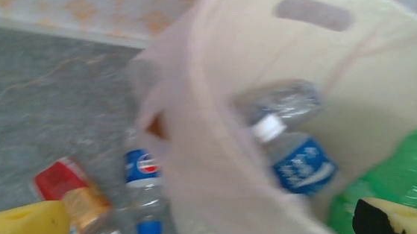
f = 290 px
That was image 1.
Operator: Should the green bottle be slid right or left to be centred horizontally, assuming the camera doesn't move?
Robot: left
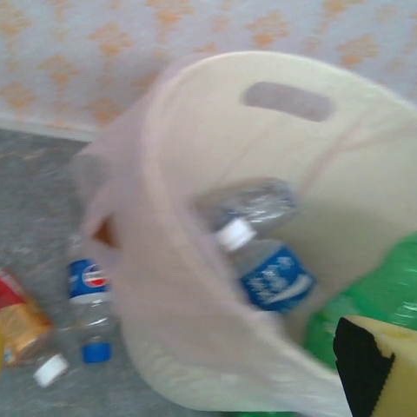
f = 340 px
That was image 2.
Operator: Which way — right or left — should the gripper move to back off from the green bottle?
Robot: left
